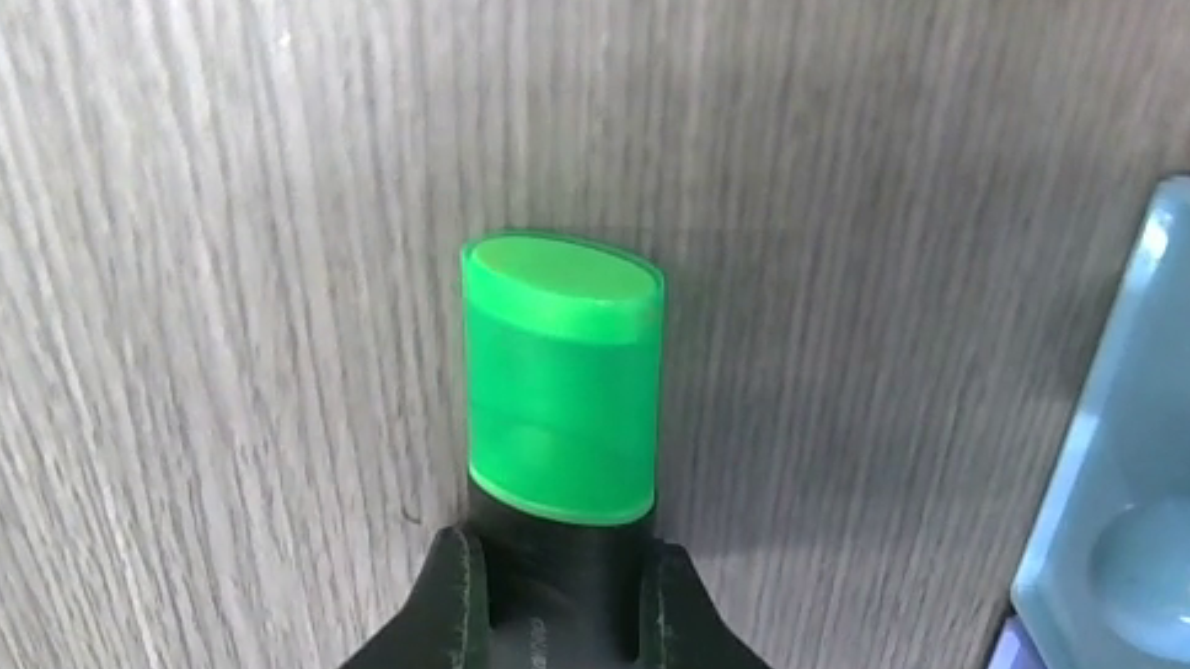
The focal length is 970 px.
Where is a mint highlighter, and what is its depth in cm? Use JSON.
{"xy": [564, 311], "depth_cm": 10.9}
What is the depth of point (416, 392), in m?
0.136
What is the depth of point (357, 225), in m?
0.121
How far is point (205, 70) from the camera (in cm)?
11.0
